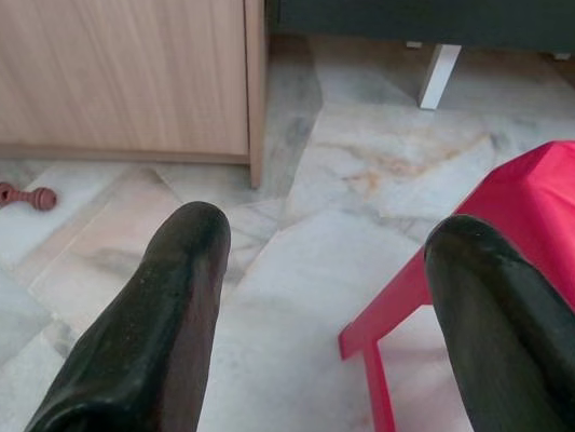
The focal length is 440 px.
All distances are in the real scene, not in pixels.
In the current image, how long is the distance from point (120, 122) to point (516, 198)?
593 mm

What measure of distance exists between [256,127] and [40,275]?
16.25 inches

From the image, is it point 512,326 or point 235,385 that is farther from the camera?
point 235,385

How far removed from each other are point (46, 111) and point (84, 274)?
0.257m

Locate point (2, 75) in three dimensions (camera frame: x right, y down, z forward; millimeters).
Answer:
(-397, -197, 616)

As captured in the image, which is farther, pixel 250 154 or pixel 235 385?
pixel 250 154

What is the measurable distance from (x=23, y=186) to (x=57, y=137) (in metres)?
0.144

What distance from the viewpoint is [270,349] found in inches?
25.47

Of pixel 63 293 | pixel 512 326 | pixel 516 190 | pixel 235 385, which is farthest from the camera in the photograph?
pixel 63 293

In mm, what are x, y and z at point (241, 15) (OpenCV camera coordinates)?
(-57, -246, 538)

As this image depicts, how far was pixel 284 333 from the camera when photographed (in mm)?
662

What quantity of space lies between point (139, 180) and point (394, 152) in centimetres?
50.2

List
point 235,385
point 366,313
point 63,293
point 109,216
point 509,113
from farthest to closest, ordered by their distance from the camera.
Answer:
point 509,113 > point 109,216 > point 63,293 > point 235,385 > point 366,313

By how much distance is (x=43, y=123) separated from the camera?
27.23 inches

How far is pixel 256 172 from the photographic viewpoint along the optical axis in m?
0.783

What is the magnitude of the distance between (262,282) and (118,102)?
1.157 feet

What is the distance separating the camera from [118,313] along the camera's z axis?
64 millimetres

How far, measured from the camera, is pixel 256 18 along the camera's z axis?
0.542 m

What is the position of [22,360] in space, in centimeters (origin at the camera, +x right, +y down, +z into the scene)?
(-37.5, 20.4, 62.3)

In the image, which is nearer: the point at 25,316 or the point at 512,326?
the point at 512,326

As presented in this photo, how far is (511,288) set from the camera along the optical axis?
0.230 ft

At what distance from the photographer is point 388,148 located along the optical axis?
89.8cm

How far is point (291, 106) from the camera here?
3.116ft
